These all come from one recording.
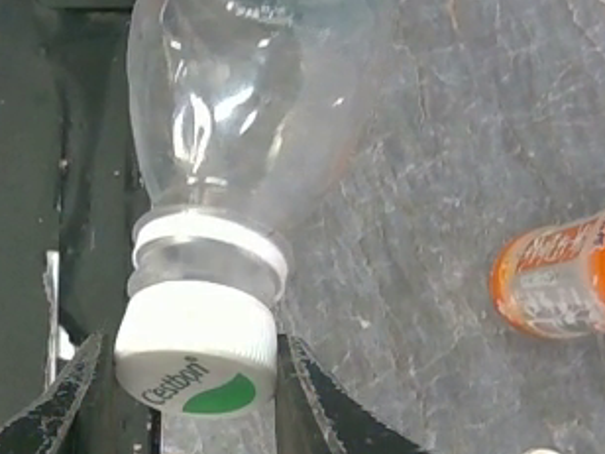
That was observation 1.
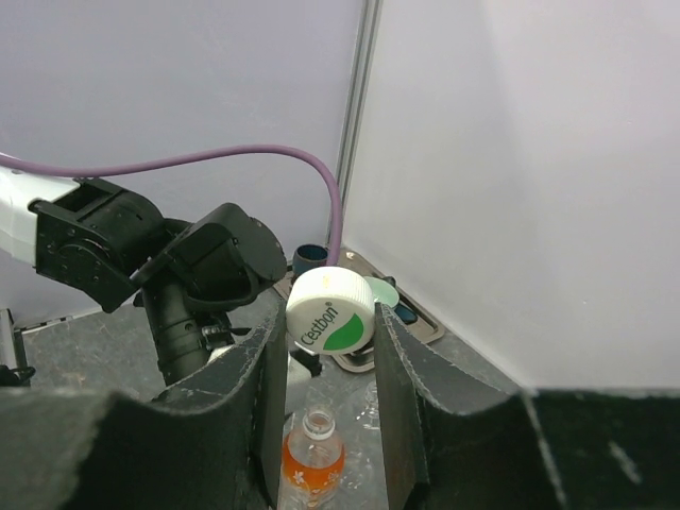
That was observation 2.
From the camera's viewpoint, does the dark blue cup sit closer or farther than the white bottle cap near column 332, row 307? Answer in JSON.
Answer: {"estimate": "farther"}
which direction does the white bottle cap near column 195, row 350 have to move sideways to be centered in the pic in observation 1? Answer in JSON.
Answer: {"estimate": "right"}
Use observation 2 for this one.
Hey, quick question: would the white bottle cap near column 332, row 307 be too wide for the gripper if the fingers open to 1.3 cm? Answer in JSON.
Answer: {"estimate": true}
